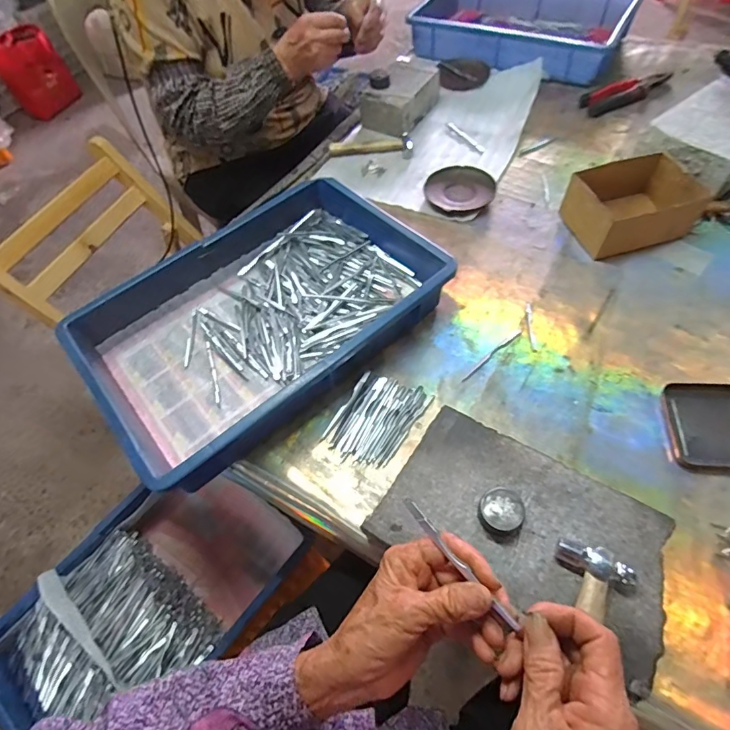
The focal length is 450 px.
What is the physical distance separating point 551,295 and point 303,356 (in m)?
0.351

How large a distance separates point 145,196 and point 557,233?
2.972ft

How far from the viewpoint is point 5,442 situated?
4.261ft

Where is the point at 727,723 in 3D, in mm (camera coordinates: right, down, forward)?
(297, 294, 368)

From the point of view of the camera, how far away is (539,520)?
40.8cm

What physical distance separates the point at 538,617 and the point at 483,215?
60.9 cm

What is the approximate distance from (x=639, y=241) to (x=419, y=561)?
579 millimetres

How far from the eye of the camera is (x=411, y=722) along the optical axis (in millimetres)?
392

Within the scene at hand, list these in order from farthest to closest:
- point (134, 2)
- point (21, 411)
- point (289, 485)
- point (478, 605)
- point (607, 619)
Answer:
point (21, 411), point (134, 2), point (289, 485), point (607, 619), point (478, 605)

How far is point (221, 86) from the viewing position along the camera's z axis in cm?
79.1

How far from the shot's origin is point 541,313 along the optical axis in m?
0.606

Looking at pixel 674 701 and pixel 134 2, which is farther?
pixel 134 2

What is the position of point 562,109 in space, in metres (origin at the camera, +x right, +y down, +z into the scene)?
(0.401, -0.519, 0.911)

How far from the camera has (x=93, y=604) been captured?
0.679 metres

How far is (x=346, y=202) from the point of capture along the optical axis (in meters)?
0.688

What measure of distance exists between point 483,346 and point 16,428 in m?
1.398

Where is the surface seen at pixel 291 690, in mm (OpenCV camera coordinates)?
(-47, 206, 284)

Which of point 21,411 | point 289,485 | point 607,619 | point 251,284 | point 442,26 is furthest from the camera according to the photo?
point 21,411

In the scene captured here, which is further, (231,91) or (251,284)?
(231,91)

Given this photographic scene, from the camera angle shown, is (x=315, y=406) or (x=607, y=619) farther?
(x=315, y=406)

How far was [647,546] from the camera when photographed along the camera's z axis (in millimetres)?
390

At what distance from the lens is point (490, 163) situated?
0.804 metres

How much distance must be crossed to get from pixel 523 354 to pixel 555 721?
404 mm
